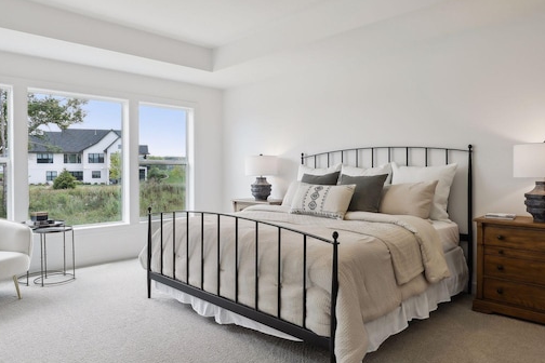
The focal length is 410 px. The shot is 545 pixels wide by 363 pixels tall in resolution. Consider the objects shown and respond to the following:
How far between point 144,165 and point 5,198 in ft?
5.22

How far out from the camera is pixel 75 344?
8.21ft

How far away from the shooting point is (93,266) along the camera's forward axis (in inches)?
176

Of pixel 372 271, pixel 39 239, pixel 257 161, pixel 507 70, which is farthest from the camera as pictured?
pixel 257 161

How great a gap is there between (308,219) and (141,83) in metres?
2.97

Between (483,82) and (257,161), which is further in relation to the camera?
(257,161)

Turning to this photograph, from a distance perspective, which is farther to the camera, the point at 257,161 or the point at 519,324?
the point at 257,161

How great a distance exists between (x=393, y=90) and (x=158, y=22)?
2.39 meters

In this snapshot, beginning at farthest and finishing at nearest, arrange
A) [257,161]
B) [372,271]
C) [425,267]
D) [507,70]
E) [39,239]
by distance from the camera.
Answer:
[257,161] > [39,239] > [507,70] > [425,267] > [372,271]

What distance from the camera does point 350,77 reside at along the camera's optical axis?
14.5 feet

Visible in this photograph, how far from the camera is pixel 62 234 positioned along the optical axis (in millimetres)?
4339

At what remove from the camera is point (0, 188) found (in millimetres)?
3975

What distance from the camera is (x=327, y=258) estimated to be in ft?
7.10

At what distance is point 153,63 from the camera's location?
4.32m

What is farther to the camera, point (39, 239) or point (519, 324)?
point (39, 239)

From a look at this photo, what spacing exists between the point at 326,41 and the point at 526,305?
2669 mm

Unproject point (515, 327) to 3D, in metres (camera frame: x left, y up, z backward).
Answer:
(-1.65, -1.00, -2.84)

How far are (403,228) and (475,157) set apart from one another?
1251 millimetres

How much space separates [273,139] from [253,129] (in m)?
0.39

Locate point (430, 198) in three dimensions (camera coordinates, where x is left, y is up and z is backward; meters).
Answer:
(-1.32, -0.14, -3.44)

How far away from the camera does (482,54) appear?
11.6 ft

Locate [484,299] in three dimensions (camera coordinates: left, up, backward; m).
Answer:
(-1.59, -0.89, -3.12)

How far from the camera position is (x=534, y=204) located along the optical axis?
295 cm
